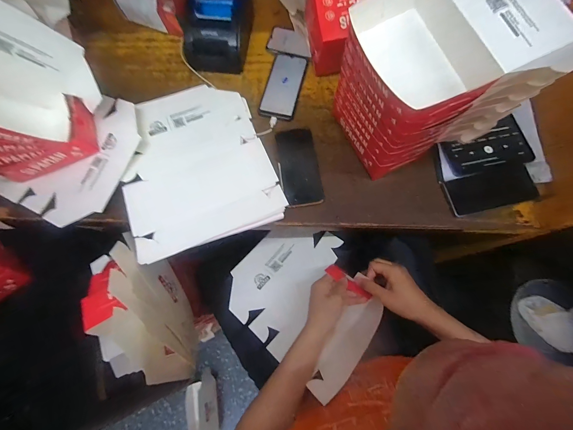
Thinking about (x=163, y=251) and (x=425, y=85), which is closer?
(x=425, y=85)

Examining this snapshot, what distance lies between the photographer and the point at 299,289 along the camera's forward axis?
0.612 m

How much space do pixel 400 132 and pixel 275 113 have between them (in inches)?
10.44

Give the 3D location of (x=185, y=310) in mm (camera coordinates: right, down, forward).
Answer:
(-212, 200, 563)

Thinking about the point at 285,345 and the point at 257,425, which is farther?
the point at 285,345

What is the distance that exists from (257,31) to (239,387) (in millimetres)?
1319

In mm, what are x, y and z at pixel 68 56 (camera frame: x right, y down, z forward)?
(-379, -276, 468)

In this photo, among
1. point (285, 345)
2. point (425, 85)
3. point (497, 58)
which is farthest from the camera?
point (285, 345)

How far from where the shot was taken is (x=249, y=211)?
1.754 feet

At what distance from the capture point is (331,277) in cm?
54.6

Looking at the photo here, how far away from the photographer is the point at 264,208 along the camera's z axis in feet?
1.736

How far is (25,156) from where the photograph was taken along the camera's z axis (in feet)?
1.637

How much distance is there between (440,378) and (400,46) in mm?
527

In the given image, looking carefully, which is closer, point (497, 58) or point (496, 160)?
point (497, 58)

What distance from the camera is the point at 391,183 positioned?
0.568 metres

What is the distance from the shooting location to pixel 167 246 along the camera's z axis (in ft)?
1.661

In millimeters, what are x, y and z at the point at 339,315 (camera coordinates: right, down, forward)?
(98, 184, 494)

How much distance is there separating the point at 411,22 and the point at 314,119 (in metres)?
0.242

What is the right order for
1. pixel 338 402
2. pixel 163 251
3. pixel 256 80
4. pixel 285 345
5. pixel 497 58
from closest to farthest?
pixel 497 58 < pixel 338 402 < pixel 163 251 < pixel 285 345 < pixel 256 80

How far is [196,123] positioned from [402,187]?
1.524 ft

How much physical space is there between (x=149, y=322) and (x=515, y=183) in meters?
0.708

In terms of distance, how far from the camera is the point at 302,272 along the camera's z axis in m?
0.627

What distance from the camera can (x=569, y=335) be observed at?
0.621 metres
